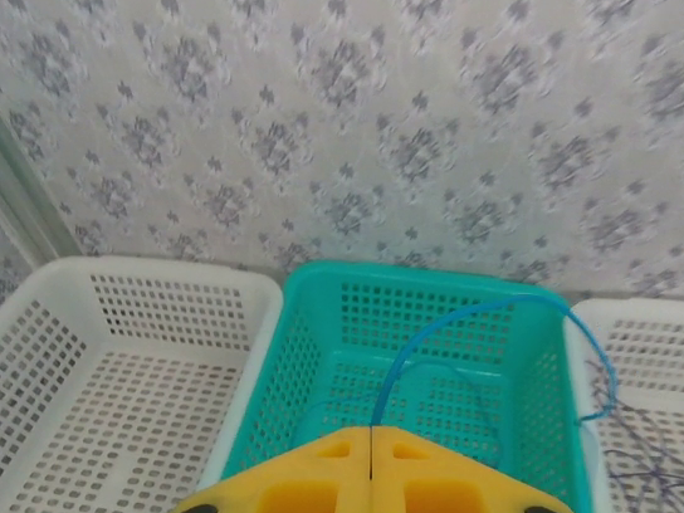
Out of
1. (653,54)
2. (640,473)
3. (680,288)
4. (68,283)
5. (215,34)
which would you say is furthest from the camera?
(68,283)

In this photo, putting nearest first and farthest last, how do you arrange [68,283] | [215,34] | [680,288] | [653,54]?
[653,54] → [215,34] → [680,288] → [68,283]

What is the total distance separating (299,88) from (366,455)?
336 mm

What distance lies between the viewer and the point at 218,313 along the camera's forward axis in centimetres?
49.9

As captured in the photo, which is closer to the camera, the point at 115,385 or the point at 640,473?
the point at 640,473

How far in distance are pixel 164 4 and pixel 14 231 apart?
284mm

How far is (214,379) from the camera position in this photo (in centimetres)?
51.2

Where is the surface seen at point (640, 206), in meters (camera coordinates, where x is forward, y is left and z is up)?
(0.392, -0.245, 0.041)

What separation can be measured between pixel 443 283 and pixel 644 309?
177mm

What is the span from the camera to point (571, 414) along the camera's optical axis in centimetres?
35.6

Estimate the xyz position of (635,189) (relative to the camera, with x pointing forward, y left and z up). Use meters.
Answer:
(0.382, -0.234, 0.054)

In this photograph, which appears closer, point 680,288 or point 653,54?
point 653,54

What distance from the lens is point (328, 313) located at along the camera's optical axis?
19.67 inches

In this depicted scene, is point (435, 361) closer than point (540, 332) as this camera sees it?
No

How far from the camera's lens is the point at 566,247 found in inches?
17.04

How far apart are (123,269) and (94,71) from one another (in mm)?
192

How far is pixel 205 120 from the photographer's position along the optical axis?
40.5 cm

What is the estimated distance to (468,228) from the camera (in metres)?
0.436

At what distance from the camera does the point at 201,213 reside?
0.477m

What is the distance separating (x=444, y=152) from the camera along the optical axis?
38.8 centimetres

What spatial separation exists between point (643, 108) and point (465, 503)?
35.9 cm

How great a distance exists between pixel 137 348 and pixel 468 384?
0.357 meters

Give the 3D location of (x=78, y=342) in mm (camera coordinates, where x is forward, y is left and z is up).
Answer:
(531, 280, -92)
